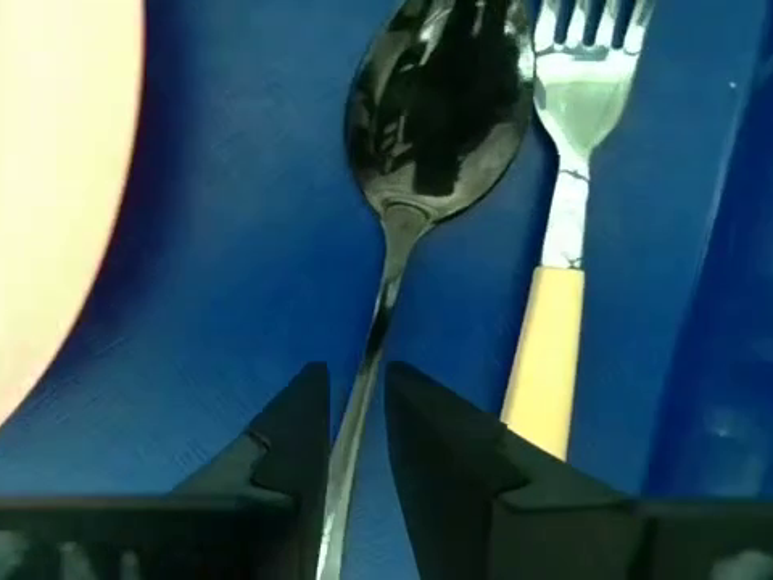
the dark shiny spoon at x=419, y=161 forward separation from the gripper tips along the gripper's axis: 0.029 meters
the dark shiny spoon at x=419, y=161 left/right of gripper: right
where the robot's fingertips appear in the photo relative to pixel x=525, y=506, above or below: above
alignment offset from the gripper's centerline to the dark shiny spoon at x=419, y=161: right 0.014 meters, up 0.041 meters
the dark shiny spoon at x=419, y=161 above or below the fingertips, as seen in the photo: above
